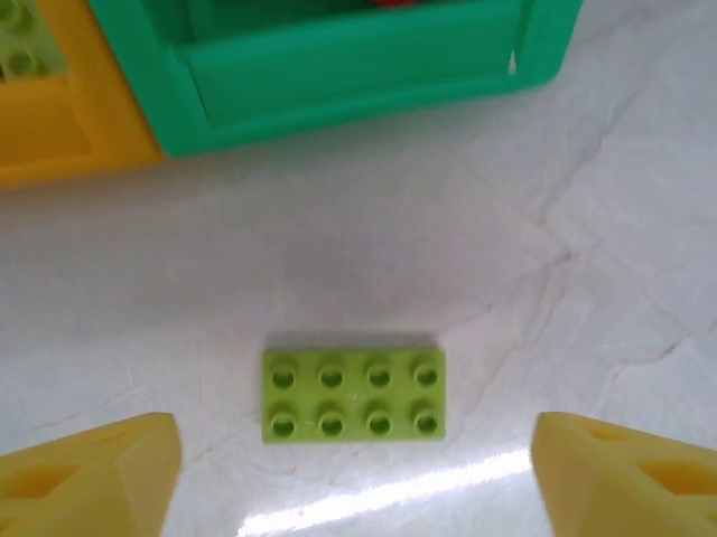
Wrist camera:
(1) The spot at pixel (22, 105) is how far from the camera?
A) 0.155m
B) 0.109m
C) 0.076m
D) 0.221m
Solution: B)
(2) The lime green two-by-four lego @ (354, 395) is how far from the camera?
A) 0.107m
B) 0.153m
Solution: B)
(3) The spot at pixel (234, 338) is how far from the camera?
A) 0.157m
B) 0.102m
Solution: A)
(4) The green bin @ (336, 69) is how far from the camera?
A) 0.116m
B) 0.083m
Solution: A)
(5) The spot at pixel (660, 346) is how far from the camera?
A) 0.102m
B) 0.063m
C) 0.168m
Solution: C)
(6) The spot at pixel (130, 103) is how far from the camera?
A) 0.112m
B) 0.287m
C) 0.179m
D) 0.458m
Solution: A)
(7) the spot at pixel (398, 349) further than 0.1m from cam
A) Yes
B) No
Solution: A)
